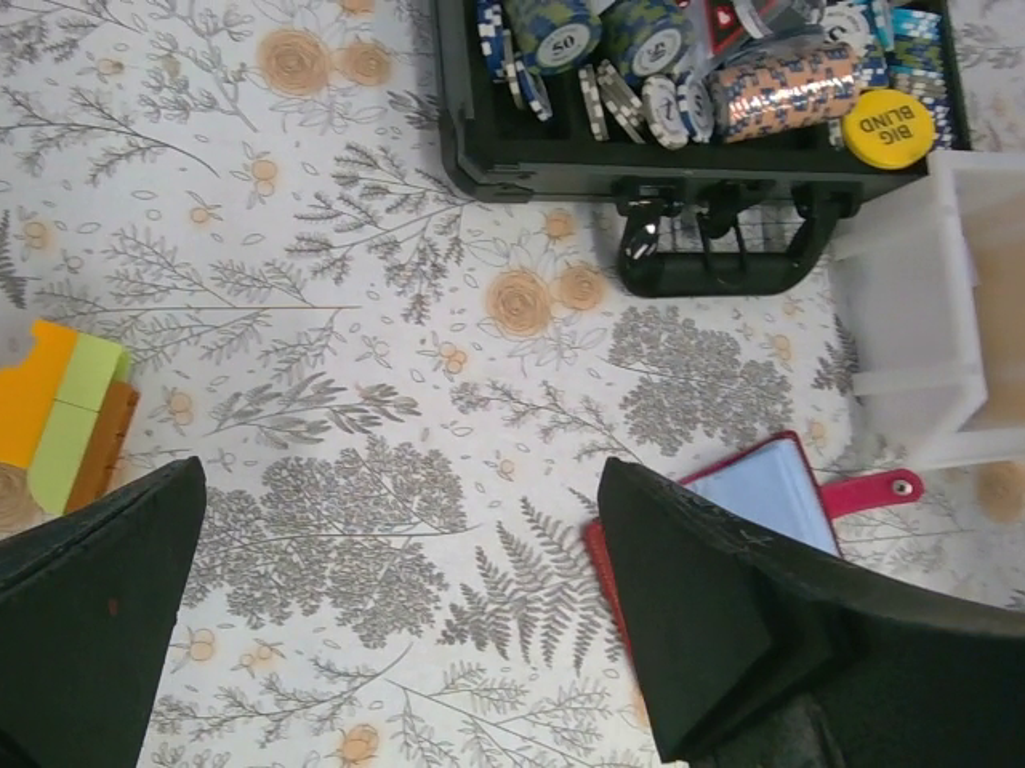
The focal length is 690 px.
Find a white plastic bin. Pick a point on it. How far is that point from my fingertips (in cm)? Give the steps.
Where the fingertips would meet: pixel (406, 478), depth ≈ 14.9 cm
White plastic bin: pixel (963, 255), depth ≈ 37.5 cm
Forward = object depth - fingertip depth = 37.5 - 14.9 = 22.6 cm
Right of the fingertips ≈ 30.4 cm
Down from the fingertips ≈ -9.4 cm
Straight-line distance = √(forward² + right² + down²) = √(22.6² + 30.4² + (-9.4)²) = 39.0 cm
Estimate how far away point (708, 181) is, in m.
0.377
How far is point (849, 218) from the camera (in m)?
0.406
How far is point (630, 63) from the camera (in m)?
0.348
